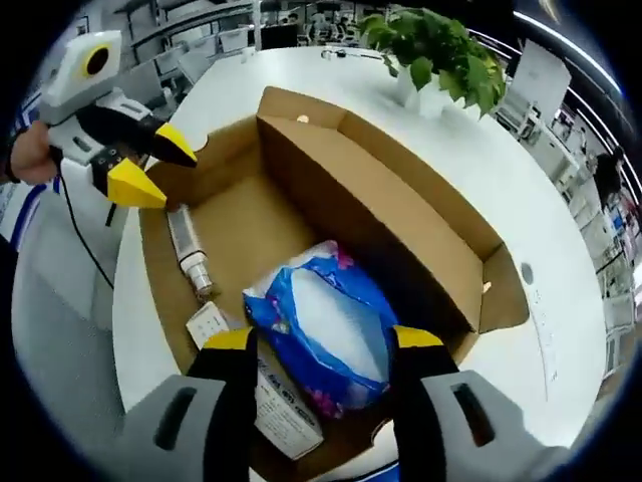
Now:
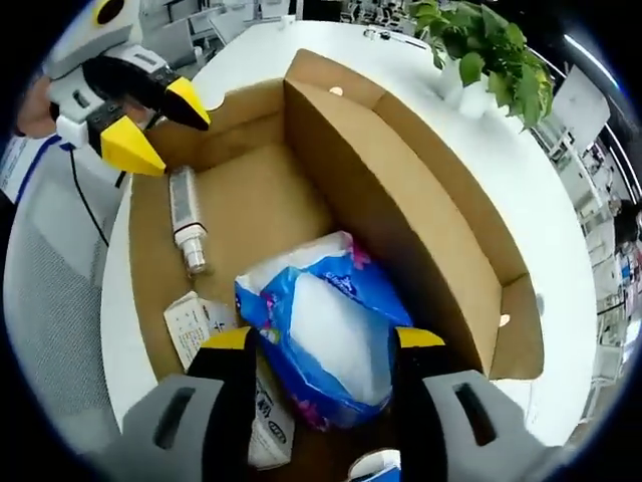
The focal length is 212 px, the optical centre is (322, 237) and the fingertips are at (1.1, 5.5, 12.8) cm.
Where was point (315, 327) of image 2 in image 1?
[316, 316]
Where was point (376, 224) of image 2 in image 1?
[356, 229]
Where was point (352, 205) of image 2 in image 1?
[332, 217]
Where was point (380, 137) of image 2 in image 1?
[349, 154]
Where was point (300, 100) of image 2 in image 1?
[274, 134]
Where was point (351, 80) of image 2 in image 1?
[315, 108]
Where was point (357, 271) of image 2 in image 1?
[343, 271]
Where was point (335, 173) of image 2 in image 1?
[313, 192]
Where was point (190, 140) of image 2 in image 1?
[182, 178]
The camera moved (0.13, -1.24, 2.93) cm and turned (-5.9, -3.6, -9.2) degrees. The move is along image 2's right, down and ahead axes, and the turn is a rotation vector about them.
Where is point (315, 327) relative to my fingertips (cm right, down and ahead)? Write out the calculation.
Same point in image 1: (316, 316)
Lens distortion: small
Corrected for the turn = (316, 316) rotated by (5.9, 3.6, 9.2) degrees = (319, 291)
Disparity in y = 291 - 327 = -36 px
Pixels from centre = 291 - 237 = 54 px
Depth = (focal length · move down - pixels from centre · move ahead) / disparity = (212 · (-1.24) - 54 · 2.93) / (-36) = (-262.88 - 158.22) / (-36) = -421.1 / (-36) = 11.7 cm
Right of the camera ≈ -0.4 cm
Down from the camera ≈ 5.3 cm
Offset = (right, down, depth) - fingertips = (-0.4, 5.3, 11.7) - (1.1, 5.5, 12.8) = (-1.5, -0.2, -1.1) cm
Is that point where the fingertips would close? yes
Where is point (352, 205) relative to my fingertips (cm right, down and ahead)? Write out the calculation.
Same point in image 1: (332, 217)
Lens distortion: too large to triangulate
Estimated depth ≈ 15.4 cm
Right of the camera = (x - centre x) · depth / focal length = (352 - 322) · 15.4 / 212 = 2.2 cm
Down from the camera = (y - centre y) · depth / focal length = (205 - 237) · 15.4 / 212 = -2.3 cm
Offset = (right, down, depth) - fingertips = (2.2, -2.3, 15.4) - (1.1, 5.5, 12.8) = (1.1, -7.8, 2.6) cm
Is that point where the fingertips would close? no
